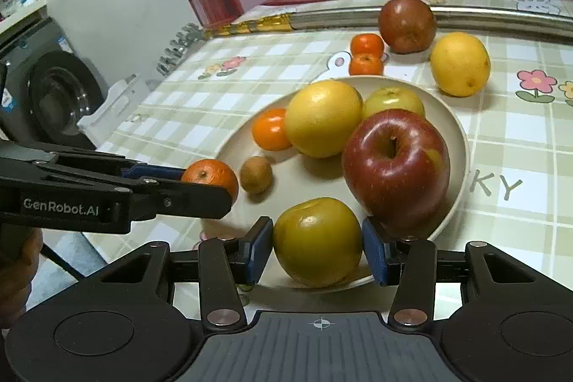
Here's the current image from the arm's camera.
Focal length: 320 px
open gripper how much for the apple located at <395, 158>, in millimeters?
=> Around 60 mm.
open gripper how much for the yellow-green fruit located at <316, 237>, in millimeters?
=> Around 38 mm.
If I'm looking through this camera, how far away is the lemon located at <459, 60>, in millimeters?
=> Around 233 mm.
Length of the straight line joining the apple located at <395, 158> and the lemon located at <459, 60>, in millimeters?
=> Around 132 mm.
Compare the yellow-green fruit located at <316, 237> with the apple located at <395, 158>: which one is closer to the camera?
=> The yellow-green fruit.
